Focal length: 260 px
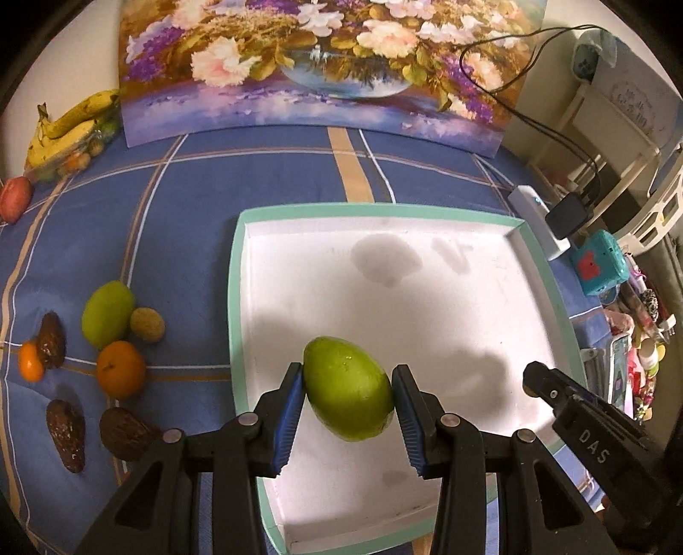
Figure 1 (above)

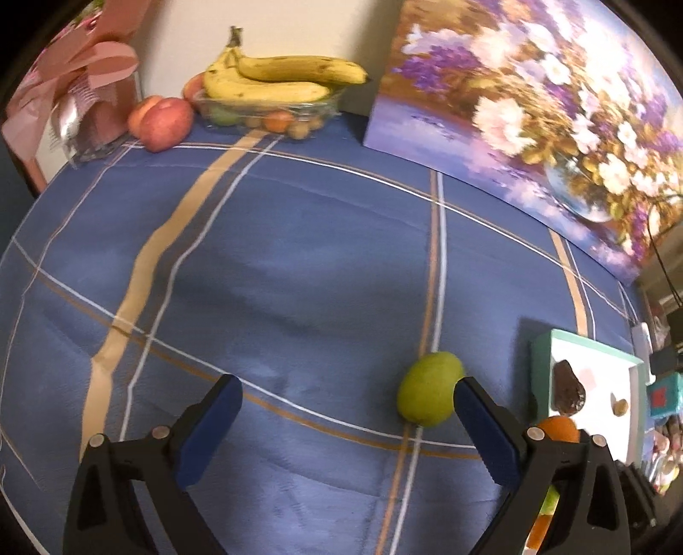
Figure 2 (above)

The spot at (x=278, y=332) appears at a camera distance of 16.7 centimetres.
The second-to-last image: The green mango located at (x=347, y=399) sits 9.7 centimetres from the camera.
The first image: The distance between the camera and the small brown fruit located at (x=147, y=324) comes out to 13.6 centimetres.
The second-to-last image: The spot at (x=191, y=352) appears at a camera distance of 15.0 centimetres.
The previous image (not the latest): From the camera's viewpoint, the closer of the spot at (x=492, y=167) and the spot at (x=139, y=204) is the spot at (x=139, y=204).
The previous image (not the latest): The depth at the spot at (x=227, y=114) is 24.4 centimetres.
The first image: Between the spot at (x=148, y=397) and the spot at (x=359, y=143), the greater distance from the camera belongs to the spot at (x=359, y=143).
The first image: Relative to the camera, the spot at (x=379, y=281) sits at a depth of 19.8 centimetres.
